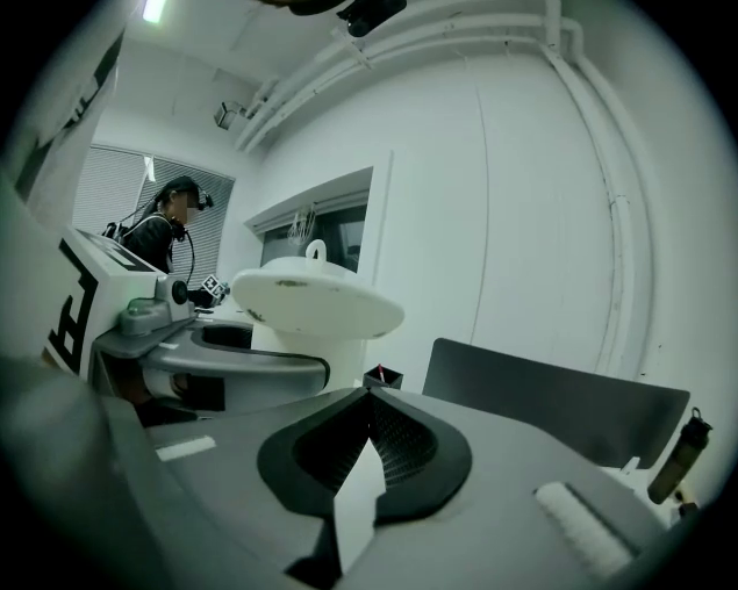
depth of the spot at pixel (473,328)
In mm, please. 557 mm
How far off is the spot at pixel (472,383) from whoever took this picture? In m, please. 0.352 m
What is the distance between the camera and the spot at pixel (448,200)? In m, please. 0.613 m
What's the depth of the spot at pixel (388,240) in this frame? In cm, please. 75.5 cm
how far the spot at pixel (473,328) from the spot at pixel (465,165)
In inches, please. 25.5 in
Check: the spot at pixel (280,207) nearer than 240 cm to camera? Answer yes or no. yes
